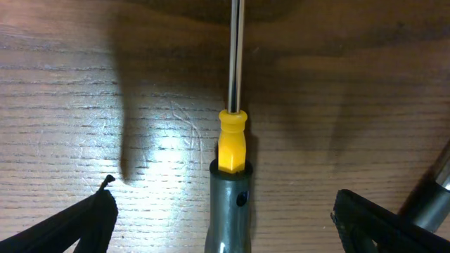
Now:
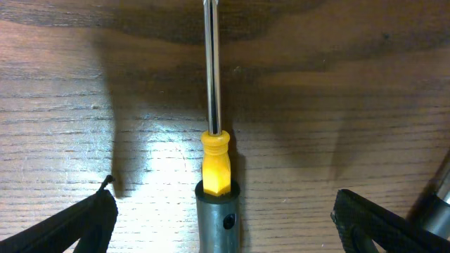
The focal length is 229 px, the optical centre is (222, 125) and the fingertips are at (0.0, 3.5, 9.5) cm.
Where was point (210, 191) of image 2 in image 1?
[225, 168]
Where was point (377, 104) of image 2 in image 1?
[387, 91]
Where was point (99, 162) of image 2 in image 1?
[114, 138]
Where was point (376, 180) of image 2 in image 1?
[380, 165]
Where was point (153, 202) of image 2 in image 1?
[165, 180]
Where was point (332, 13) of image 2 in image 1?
[353, 0]
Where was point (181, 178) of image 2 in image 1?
[194, 157]
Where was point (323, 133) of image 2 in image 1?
[333, 118]
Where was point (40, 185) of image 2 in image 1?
[54, 159]
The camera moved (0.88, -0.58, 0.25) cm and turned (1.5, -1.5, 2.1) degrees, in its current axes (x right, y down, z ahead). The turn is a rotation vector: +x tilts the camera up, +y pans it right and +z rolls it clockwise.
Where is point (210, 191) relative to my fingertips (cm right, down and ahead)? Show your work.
Match in image 1: (225, 168)
Lens distortion: small
Corrected for the turn = (225, 168) rotated by (-1.5, 1.5, -2.1) degrees = (233, 174)
Shift in x = 233 − 210 = 23 px
Pixels from centre = 233 − 222 = 11 px
Depth = (focal length × move right − pixels from centre × move ahead) ÷ shift = (229 × 0.88 − 11 × 0.25) ÷ 23 = (201.52 − 2.75) ÷ 23 = 198.77 ÷ 23 = 8.6 cm
Right of the camera = (x − centre x) × depth ÷ focal length = (210 − 222) × 8.6 ÷ 229 = -0.5 cm
Down from the camera = (y − centre y) × depth ÷ focal length = (191 − 125) × 8.6 ÷ 229 = 2.5 cm
From the fingertips = (right, down, depth) − fingertips = (-0.5, 2.5, 8.6) − (0.0, 3.5, 9.5) = (-0.5, -1.0, -0.9) cm
Between the fingers? maybe
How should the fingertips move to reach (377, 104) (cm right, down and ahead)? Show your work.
Match in image 1: (387, 91)
Lens distortion: small
Corrected for the turn = (387, 91) rotated by (-1.5, 1.5, -2.1) degrees = (394, 90)
Shift in x = 394 − 377 = 17 px
Pixels from centre = 394 − 222 = 172 px
Depth = (focal length × move right − pixels from centre × move ahead) ÷ shift = (229 × 0.88 − 172 × 0.25) ÷ 17 = (201.52 − 43) ÷ 17 = 158.52 ÷ 17 = 9.3 cm
Right of the camera = (x − centre x) × depth ÷ focal length = (377 − 222) × 9.3 ÷ 229 = 6.3 cm
Down from the camera = (y − centre y) × depth ÷ focal length = (104 − 125) × 9.3 ÷ 229 = -0.9 cm
From the fingertips = (right, down, depth) − fingertips = (6.3, -0.9, 9.3) − (0.0, 3.5, 9.5) = (6.3, -4.4, -0.2) cm
Between the fingers? no
